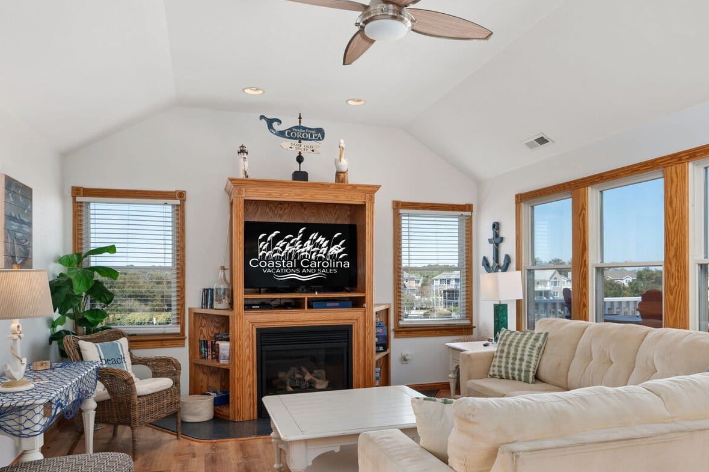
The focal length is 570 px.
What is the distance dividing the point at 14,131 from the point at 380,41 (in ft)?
7.94

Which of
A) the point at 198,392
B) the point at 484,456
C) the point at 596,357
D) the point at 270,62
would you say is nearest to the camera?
the point at 484,456

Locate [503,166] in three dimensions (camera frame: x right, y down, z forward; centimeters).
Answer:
(149, -69, 569)

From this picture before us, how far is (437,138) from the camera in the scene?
19.3ft

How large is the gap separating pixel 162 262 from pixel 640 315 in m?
4.16

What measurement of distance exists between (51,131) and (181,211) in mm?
1316

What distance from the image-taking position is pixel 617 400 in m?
1.58

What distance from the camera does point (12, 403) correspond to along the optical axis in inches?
102

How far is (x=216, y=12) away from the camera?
3.55m

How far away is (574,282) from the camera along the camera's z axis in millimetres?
4816

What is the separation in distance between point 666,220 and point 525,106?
4.49ft

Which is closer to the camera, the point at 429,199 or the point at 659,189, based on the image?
the point at 659,189

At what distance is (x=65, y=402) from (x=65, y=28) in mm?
1873

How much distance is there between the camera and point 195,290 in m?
5.48

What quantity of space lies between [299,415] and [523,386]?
158 cm

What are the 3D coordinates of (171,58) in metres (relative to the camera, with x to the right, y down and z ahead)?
(-1.29, -1.26, 4.28)

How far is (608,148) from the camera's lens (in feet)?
14.4

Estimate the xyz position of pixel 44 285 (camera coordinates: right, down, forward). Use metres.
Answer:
(-1.62, 0.27, 3.13)

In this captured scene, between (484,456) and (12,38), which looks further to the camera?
(12,38)

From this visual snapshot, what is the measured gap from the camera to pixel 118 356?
445 cm

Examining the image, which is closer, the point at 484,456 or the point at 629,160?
the point at 484,456

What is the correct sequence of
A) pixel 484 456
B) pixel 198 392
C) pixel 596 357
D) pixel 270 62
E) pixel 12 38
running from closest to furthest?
pixel 484 456, pixel 12 38, pixel 596 357, pixel 270 62, pixel 198 392

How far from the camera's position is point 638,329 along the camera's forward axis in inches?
135
